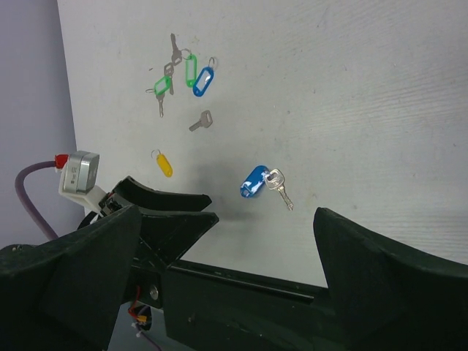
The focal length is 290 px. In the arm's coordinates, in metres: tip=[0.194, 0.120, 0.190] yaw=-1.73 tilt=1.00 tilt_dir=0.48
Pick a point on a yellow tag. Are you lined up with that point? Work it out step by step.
Yellow tag: pixel (164, 164)
Where the gripper would land, going straight down: (357, 176)
Error right in the image ≈ -0.329 m
Error up in the image ≈ -0.009 m, after correcting for the viewing angle (in raw pixels, the point is above the landing spot)
Image right, in the arm's axes = (cos(yaw), sin(yaw)) = (cos(-1.73), sin(-1.73)) = (-0.159, -0.987)
Image up, in the arm's axes = (-sin(yaw), cos(yaw)) = (0.987, -0.159)
Move = error right × image right + error up × image up = -0.329 × (-0.159, -0.987) + (-0.009) × (0.987, -0.159) = (0.043, 0.326) m
Target = tip + move = (0.194, 0.120) + (0.043, 0.326) = (0.237, 0.446) m
Length of the move = √(0.043² + 0.326²) = 0.329 m
Lined up (within 0.02 m)? 0.329 ≥ 0.02, so no
